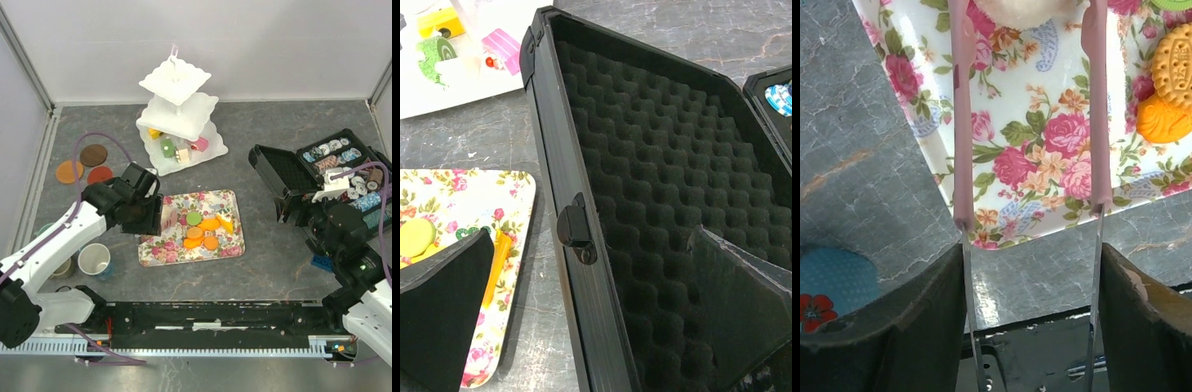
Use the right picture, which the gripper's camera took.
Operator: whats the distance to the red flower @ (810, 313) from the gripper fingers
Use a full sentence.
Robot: Right now, the red flower @ (810, 313) is 12.4 centimetres from the gripper tips.
